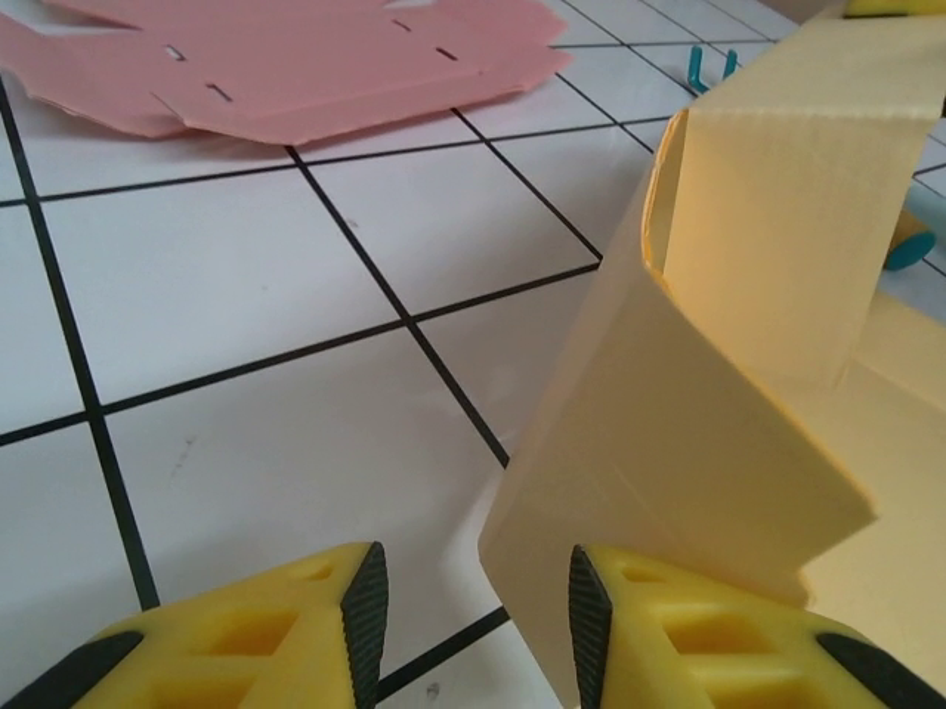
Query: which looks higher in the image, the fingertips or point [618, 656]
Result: The fingertips.
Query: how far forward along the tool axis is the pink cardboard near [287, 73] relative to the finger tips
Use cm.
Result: 26.6cm.
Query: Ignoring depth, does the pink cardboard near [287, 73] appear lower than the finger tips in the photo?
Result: No.
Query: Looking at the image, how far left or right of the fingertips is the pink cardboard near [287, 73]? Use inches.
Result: Left: 3.9in.
